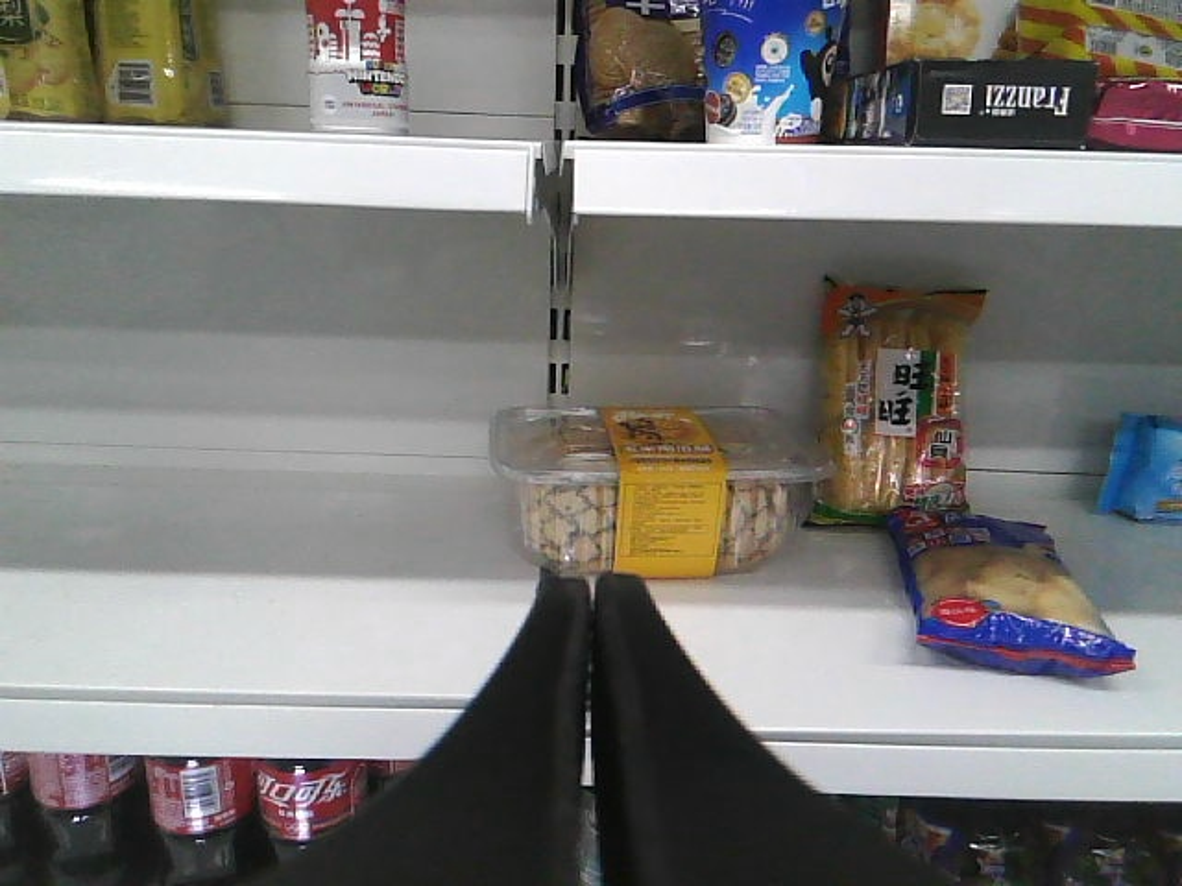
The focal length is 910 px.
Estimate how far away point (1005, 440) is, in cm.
81.6
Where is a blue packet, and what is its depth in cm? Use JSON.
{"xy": [1142, 484], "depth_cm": 74.8}
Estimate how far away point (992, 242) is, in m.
0.770
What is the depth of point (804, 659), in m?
0.546
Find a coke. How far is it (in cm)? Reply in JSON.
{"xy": [309, 798], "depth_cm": 66.0}
